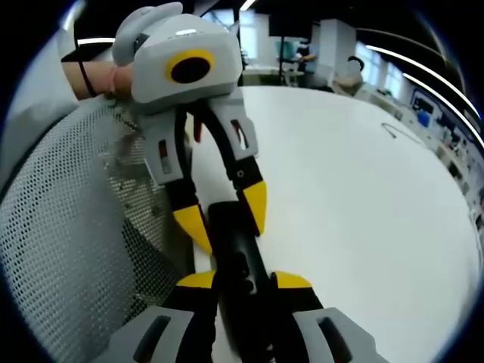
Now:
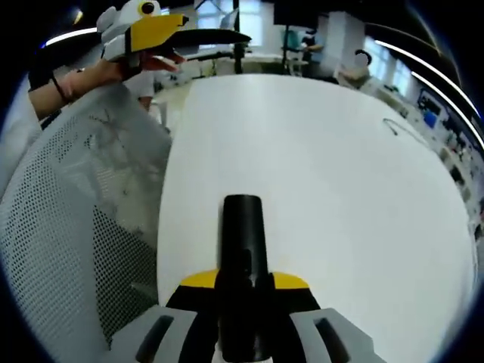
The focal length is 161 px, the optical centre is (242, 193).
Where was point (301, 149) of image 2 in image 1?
[310, 155]
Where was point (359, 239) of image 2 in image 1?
[370, 231]
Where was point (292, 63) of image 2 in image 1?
[288, 75]
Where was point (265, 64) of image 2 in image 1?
[263, 76]
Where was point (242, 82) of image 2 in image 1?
[243, 94]
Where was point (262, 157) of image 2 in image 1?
[276, 163]
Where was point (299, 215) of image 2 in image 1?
[317, 212]
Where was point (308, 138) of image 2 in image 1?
[315, 145]
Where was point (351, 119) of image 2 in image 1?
[350, 125]
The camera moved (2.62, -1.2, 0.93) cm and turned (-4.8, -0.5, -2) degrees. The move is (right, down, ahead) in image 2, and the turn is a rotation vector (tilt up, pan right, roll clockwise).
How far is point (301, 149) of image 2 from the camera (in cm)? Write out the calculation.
Same point in image 1: (310, 155)
Lens distortion: too large to triangulate
Depth by eye ≈ 22.5 cm
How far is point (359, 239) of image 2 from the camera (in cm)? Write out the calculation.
Same point in image 1: (370, 231)
Lens distortion: too large to triangulate
Depth by eye ≈ 13.9 cm
